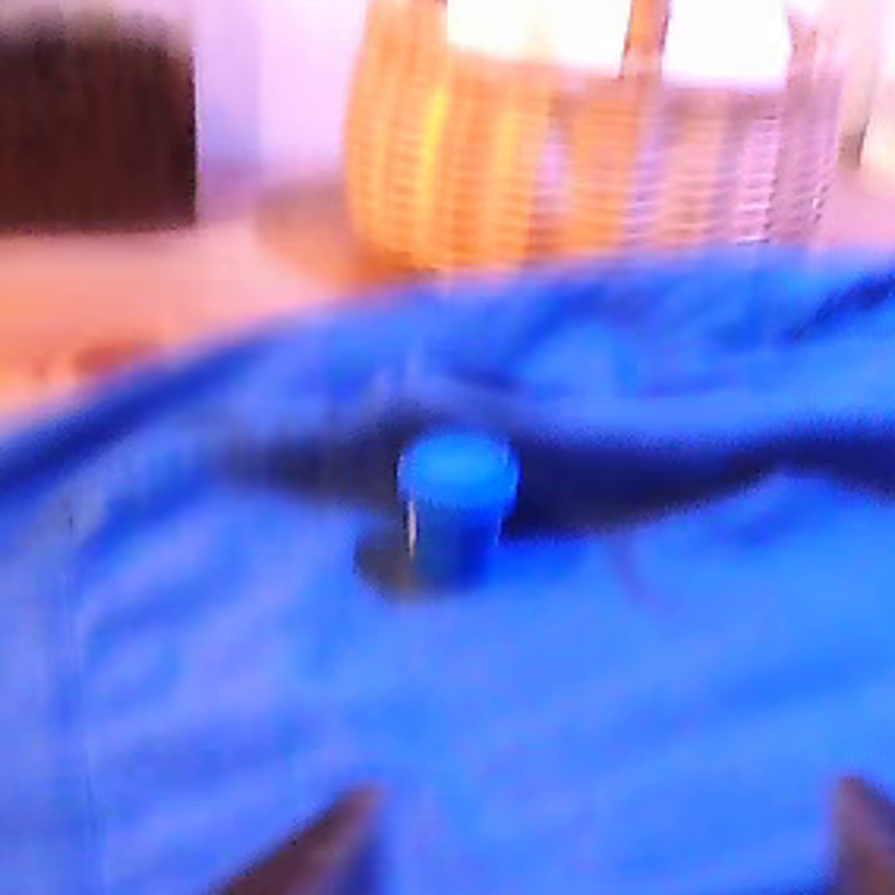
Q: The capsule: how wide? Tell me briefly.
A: A grasp on the capsule requires a jaw opening of about 0.034 meters.
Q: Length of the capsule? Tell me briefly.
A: The maximum extent of the capsule is roughly 0.049 meters.
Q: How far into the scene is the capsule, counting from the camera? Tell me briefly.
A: The z-distance from the camera to the capsule is 0.419 meters.
